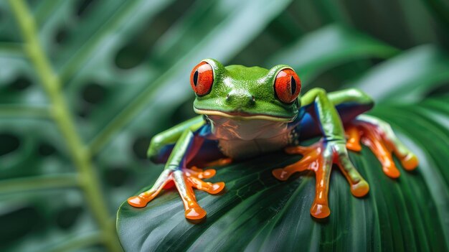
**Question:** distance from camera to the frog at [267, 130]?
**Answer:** 13.3 cm

